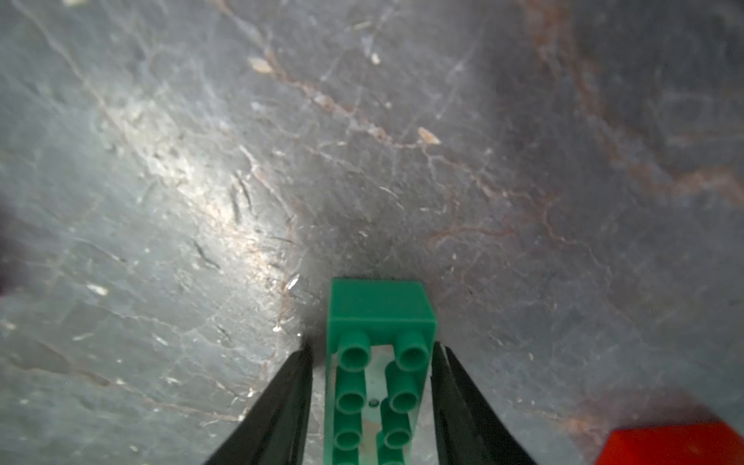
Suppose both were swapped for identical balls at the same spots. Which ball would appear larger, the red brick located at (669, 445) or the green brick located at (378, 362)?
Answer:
the green brick
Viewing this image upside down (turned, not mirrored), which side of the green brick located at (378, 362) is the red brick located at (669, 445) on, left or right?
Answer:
left
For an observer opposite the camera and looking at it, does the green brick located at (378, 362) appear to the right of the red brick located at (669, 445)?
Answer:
yes
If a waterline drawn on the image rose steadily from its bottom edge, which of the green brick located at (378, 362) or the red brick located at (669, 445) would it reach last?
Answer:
the green brick
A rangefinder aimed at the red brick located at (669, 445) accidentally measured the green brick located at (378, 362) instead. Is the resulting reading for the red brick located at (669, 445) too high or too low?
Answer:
too low
